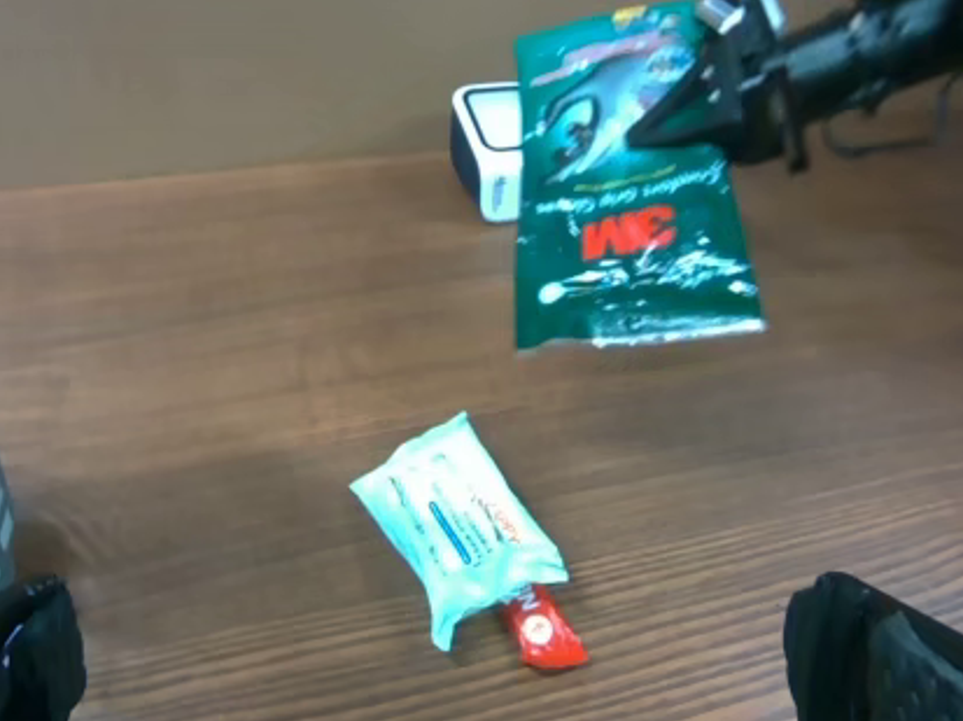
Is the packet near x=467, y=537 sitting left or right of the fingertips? right
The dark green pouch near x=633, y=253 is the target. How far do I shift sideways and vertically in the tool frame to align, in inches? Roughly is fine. right: 4, then down: 3
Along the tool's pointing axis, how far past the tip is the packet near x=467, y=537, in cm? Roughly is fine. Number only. 24
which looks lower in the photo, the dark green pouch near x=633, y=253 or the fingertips the fingertips
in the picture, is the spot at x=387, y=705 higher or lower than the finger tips lower
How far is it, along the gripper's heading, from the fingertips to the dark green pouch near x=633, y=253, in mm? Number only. 354
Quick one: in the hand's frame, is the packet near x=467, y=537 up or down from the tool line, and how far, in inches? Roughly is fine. down: 8
